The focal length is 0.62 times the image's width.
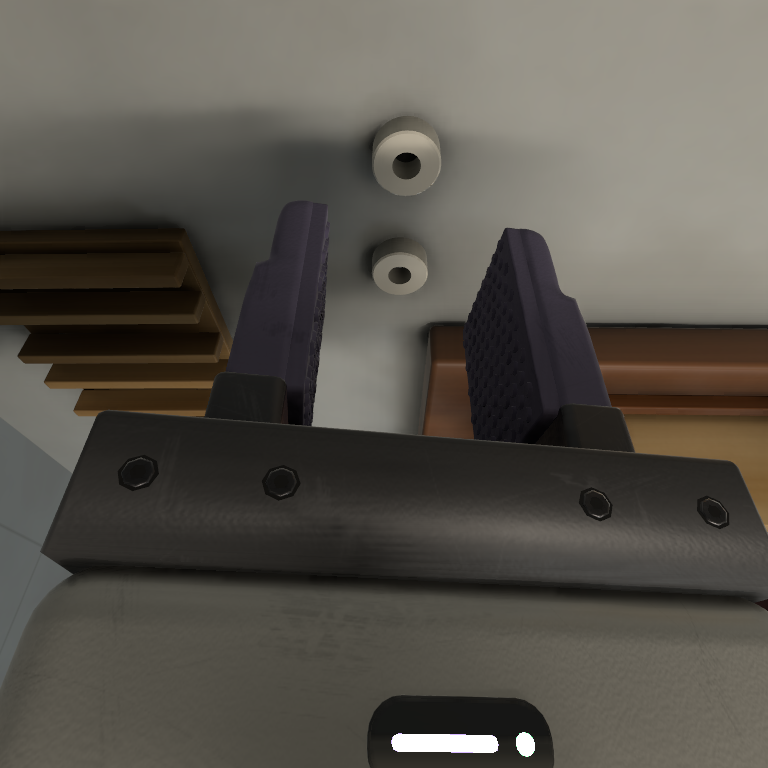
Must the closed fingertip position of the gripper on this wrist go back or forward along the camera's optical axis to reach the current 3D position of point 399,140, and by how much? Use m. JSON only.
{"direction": "forward", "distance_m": 0.020}

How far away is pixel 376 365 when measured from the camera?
0.256m

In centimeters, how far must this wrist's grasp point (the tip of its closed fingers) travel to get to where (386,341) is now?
11.2

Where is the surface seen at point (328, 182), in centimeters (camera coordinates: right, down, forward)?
(-1.9, -7.1, 17.1)

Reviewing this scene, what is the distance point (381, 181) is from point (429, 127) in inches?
0.85

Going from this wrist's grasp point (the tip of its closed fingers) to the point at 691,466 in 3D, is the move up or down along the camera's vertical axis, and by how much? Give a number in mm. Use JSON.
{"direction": "down", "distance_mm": 41}

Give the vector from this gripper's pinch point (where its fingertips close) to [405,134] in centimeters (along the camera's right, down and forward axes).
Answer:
(0.1, -4.6, 1.8)

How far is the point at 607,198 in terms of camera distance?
0.174m

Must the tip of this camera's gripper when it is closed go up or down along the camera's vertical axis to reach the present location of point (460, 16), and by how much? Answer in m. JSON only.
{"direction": "up", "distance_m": 0.070}

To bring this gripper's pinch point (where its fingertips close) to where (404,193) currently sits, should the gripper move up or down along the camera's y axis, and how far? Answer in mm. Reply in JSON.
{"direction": "up", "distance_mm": 35}

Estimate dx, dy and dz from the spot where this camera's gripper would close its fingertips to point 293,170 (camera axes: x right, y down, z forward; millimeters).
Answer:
(-36, -45, 39)

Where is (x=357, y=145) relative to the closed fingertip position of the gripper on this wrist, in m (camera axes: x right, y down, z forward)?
(-0.014, -0.050, 0.032)

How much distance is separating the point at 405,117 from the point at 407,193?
0.073 feet

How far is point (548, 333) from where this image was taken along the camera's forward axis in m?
0.095

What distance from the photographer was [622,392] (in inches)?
8.96

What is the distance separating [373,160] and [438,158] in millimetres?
20

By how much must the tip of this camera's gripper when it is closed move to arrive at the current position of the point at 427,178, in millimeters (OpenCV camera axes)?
(9, -38, 30)

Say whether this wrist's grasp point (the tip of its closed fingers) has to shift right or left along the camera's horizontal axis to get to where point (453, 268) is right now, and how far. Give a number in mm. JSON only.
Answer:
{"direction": "right", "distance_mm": 23}

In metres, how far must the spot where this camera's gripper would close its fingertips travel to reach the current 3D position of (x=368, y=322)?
0.102

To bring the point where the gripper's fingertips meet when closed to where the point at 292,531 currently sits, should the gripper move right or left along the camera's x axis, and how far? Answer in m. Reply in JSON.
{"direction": "left", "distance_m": 0.017}
